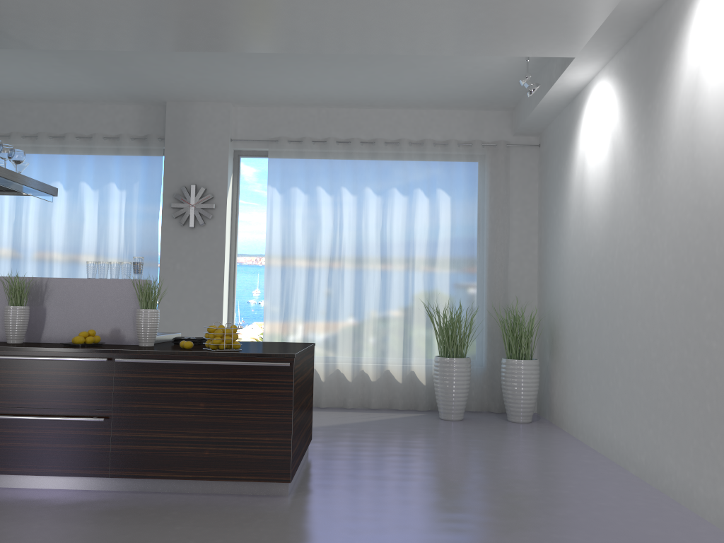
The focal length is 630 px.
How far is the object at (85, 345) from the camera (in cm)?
405.7
